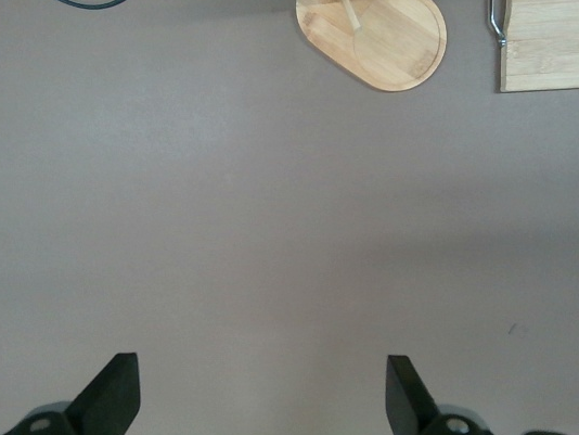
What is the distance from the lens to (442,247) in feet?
2.079

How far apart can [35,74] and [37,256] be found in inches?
10.81

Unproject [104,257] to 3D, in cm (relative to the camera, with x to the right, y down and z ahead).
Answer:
(-28.7, 6.2, 65.0)

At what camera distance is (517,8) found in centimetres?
56.0

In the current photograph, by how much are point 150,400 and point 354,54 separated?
62.7cm

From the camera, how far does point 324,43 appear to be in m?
0.582

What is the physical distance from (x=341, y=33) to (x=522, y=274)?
44.8 centimetres

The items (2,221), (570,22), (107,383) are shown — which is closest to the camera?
(107,383)

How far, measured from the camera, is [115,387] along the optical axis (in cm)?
13.1

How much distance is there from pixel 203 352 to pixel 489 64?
23.91 inches

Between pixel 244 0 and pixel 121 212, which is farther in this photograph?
pixel 121 212

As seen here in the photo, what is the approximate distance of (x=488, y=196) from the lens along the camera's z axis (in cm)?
62.0

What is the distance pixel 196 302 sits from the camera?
2.160 ft

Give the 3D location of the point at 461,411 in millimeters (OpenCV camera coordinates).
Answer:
(280, 316, 677)

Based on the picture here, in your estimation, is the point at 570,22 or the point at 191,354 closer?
the point at 570,22

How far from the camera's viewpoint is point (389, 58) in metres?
0.583

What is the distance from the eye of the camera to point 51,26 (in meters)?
0.596

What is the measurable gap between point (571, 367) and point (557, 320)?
0.275ft

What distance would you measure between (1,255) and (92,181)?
0.194m

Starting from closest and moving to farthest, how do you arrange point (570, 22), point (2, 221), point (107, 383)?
point (107, 383) → point (570, 22) → point (2, 221)

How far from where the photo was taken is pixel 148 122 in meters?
0.615

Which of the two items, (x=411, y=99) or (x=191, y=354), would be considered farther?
(x=191, y=354)

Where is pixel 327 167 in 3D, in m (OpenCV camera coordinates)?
(0.057, -0.073, 0.618)
